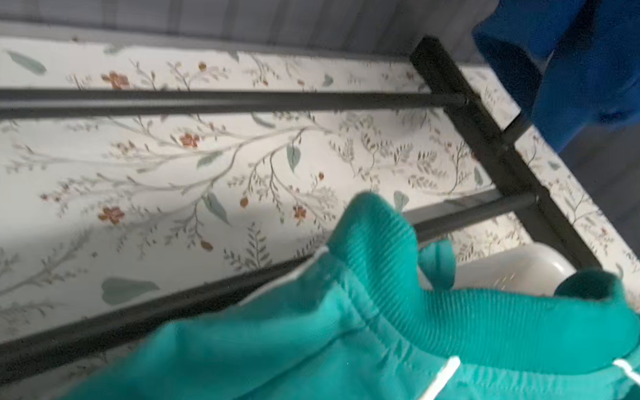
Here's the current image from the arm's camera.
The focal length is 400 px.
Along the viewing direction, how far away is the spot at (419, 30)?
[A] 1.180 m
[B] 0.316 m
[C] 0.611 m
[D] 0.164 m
[C]
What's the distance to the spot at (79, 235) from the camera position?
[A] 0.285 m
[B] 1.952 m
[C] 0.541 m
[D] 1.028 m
[A]
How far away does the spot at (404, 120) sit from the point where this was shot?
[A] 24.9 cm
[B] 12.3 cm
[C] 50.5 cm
[C]
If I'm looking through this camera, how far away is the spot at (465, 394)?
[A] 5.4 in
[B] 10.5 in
[A]
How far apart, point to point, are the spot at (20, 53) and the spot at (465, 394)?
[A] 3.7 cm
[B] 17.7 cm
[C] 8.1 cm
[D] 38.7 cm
[D]
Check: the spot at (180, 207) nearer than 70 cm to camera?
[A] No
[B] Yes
[B]
